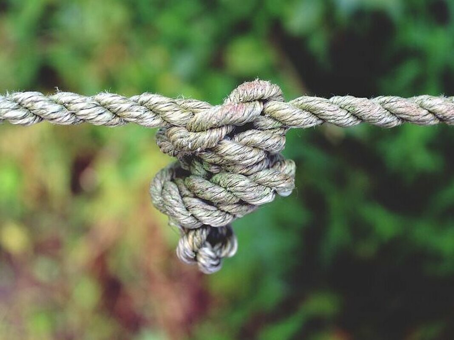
Please tell me the depth of the knot as seen from the camera. Round it. Spell it out. -> Twenty-six centimetres
Could you tell me how far apart the surface at (174, 191) and the knot at (220, 171) really are? Round it. Spell it out. -> Two centimetres
what depth is the surface at (262, 174) at
Round it. Spell it out. -> Twenty-six centimetres
how far apart the surface at (206, 204) and the surface at (262, 174)
Round it. Spell it out. -> Two centimetres
i need the depth for the surface at (115, 117)
Round it. Spell it out. -> Twenty-six centimetres
Camera-to-surface at (206, 204) range? Round it. Spell it out. -> Twenty-six centimetres
